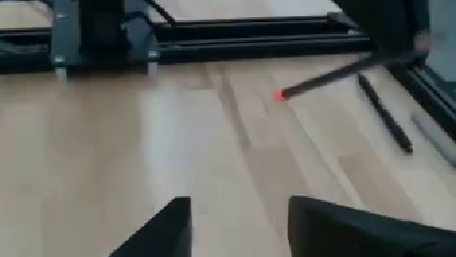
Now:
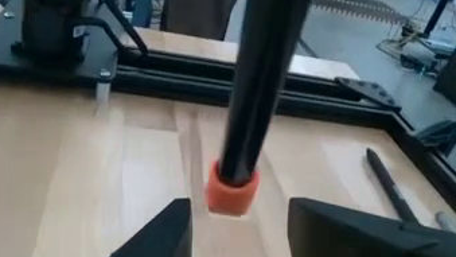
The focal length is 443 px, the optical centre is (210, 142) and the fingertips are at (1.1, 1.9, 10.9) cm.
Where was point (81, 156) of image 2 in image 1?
[155, 122]
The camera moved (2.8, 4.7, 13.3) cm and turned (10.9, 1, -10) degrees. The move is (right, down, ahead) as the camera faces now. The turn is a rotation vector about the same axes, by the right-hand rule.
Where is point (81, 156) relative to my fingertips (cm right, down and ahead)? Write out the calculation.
Match in image 1: (155, 122)
Lens distortion: small
Corrected for the turn = (155, 122) rotated by (-10.9, -1, 10) degrees = (144, 196)
Shift in x = 144 − 81 = 63 px
Pixels from centre = 144 − 210 = -66 px
Depth = (focal length × move right − pixels from centre × move ahead) ÷ shift = (443 × 2.8 − (-66) × 13.3) ÷ 63 = (1240.4 − (-877.8)) ÷ 63 = 2118.2 ÷ 63 = 33.6 cm
Right of the camera = (x − centre x) × depth ÷ focal length = (81 − 210) × 33.6 ÷ 443 = -9.8 cm
Down from the camera = (y − centre y) × depth ÷ focal length = (156 − 142) × 33.6 ÷ 443 = 1.1 cm
Offset = (right, down, depth) − fingertips = (-9.8, 1.1, 33.6) − (1.1, 1.9, 10.9) = (-10.9, -0.8, 22.7) cm
Would the fingertips close on that exact spot? no
